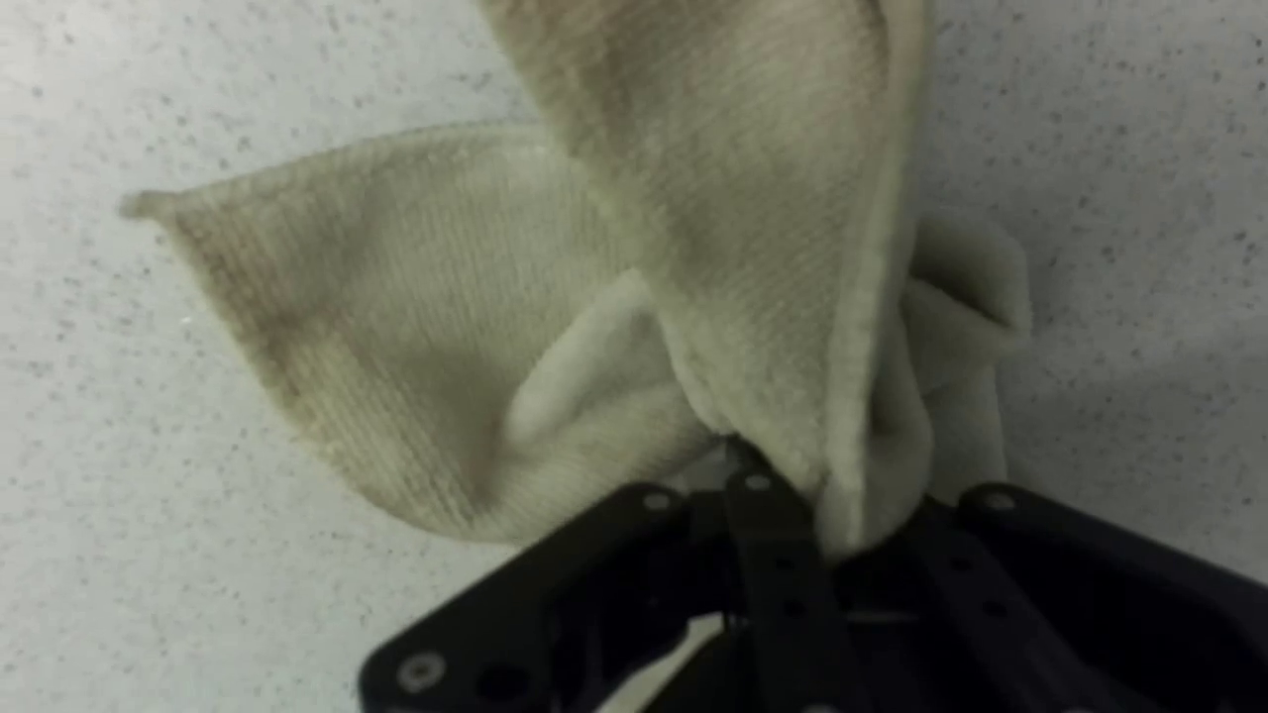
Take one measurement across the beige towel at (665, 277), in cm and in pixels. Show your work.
Real size ≈ 17.5 cm
Opposite edges: (198, 277), (1023, 277)
Apparent size = 1023 − 198 = 825 px
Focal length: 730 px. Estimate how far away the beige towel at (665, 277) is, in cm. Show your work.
Distance from the camera = focal length × real size / apparent size = 730 × 17.5 / 825 = 15.5 cm
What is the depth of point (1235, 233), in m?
0.17
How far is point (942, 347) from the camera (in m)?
0.16
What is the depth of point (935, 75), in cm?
15.2
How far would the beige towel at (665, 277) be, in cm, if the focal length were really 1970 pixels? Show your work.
Distance from the camera = focal length × real size / apparent size = 1970 × 17.5 / 825 = 41.8 cm
